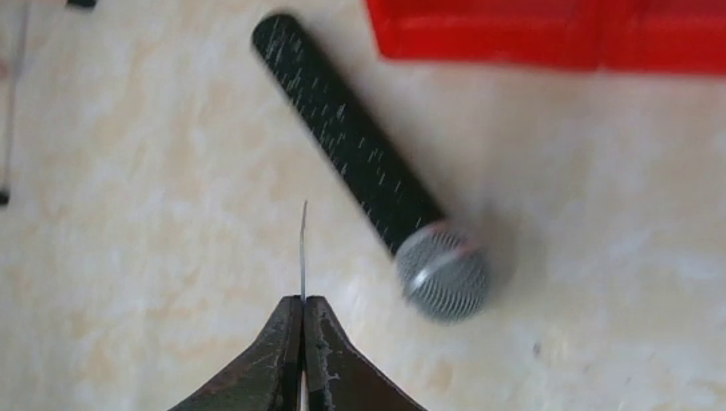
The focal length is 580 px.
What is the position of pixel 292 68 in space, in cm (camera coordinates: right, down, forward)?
(-4.6, -8.7, 36.8)

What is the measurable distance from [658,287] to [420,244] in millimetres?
116

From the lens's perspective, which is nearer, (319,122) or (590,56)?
(590,56)

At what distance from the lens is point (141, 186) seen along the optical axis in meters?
0.480

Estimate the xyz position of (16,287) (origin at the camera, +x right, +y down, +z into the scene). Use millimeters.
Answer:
(-357, 84, 562)

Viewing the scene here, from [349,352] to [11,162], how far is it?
0.617 meters

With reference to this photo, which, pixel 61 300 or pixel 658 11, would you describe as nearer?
pixel 658 11

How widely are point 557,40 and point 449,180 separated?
0.098 meters

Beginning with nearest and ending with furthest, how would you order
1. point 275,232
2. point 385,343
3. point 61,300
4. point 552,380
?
point 552,380
point 385,343
point 275,232
point 61,300

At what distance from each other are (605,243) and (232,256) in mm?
252

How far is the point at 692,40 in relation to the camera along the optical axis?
25.5 cm

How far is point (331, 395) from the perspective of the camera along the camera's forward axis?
8.3 centimetres

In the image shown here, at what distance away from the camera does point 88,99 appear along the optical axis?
0.528m

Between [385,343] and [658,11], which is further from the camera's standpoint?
[385,343]

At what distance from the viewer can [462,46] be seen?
0.313m

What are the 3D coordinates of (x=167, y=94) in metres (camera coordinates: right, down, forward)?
(-0.165, -0.093, 0.476)

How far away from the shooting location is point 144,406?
45.4 cm

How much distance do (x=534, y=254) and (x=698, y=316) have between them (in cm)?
8.0

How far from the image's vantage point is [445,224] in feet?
1.002

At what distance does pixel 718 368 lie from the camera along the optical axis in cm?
27.3

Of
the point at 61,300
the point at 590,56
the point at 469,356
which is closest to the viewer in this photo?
the point at 590,56

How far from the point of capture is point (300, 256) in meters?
0.393

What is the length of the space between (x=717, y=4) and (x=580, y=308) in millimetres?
159
